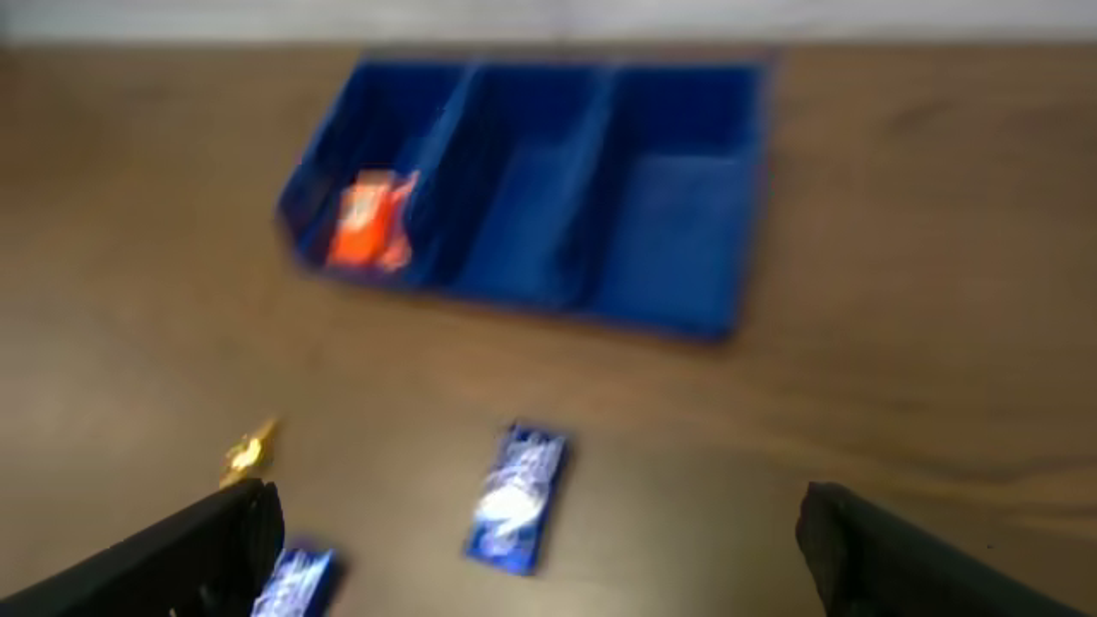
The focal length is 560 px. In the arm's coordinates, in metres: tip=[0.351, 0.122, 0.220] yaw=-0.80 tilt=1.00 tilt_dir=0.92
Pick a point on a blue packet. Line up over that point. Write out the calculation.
Blue packet: pixel (520, 497)
Going straight down, the gripper lands at: (640, 573)
Error right in the image: about -0.061 m
Error up in the image: about 0.036 m
Image right, in the arm's axes = (cos(yaw), sin(yaw)) = (cos(-0.80), sin(-0.80)) = (0.697, -0.717)
Image up, in the arm's axes = (-sin(yaw), cos(yaw)) = (0.717, 0.697)
Move = error right * image right + error up * image up = -0.061 * (0.697, -0.717) + 0.036 * (0.717, 0.697) = (-0.017, 0.069) m
New position = tip + move = (0.351, 0.122) + (-0.017, 0.069) = (0.334, 0.191) m
Distance to move = sqrt((-0.017)^2 + 0.069^2) = 0.071 m
Lined up to begin with (within 0.02 m)? 0.071 >= 0.02, so no
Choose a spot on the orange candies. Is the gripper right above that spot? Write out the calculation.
Orange candies: pixel (371, 227)
Going straight down, the gripper lands at: (640, 573)
Error right in the image: about -0.182 m
Error up in the image: about 0.226 m
Image right, in the arm's axes = (cos(yaw), sin(yaw)) = (cos(-0.80), sin(-0.80)) = (0.697, -0.717)
Image up, in the arm's axes = (-sin(yaw), cos(yaw)) = (0.717, 0.697)
Move = error right * image right + error up * image up = -0.182 * (0.697, -0.717) + 0.226 * (0.717, 0.697) = (0.035, 0.288) m
New position = tip + move = (0.351, 0.122) + (0.035, 0.288) = (0.386, 0.410) m
Distance to move = sqrt(0.035^2 + 0.288^2) = 0.290 m
Lined up (within 0.02 m)? 0.290 >= 0.02, so no
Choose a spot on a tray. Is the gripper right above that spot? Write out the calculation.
Tray: pixel (688, 257)
Going straight down, the gripper lands at: (640, 573)
Error right in the image: about 0.042 m
Error up in the image: about 0.194 m
Image right, in the arm's axes = (cos(yaw), sin(yaw)) = (cos(-0.80), sin(-0.80)) = (0.697, -0.717)
Image up, in the arm's axes = (-sin(yaw), cos(yaw)) = (0.717, 0.697)
Move = error right * image right + error up * image up = 0.042 * (0.697, -0.717) + 0.194 * (0.717, 0.697) = (0.168, 0.105) m
New position = tip + move = (0.351, 0.122) + (0.168, 0.105) = (0.519, 0.227) m
Distance to move = sqrt(0.168^2 + 0.105^2) = 0.198 m
Lined up (within 0.02 m)? 0.198 >= 0.02, so no
